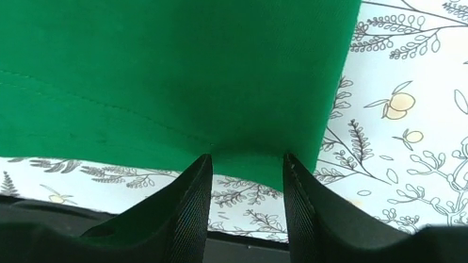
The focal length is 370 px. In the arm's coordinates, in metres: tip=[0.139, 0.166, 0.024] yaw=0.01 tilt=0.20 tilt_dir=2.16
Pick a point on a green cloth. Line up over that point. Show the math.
Green cloth: at (137, 25)
Going straight down, the gripper lands at: (249, 143)
Error right in the picture: about -0.037 m
Error up in the picture: about 0.054 m
Picture right, in the arm's axes = (cos(yaw), sin(yaw)) = (cos(0.01), sin(0.01)) = (1.000, 0.010)
Picture up, in the arm's axes = (-sin(yaw), cos(yaw)) = (-0.010, 1.000)
Move = error right * picture right + error up * picture up = -0.037 * (1.000, 0.010) + 0.054 * (-0.010, 1.000) = (-0.038, 0.054) m
New position = tip + move = (0.139, 0.166) + (-0.038, 0.054) = (0.101, 0.220) m
Length of the move = sqrt((-0.038)^2 + 0.054^2) = 0.066 m
Lined up before the move (within 0.02 m)? 0.066 >= 0.02, so no
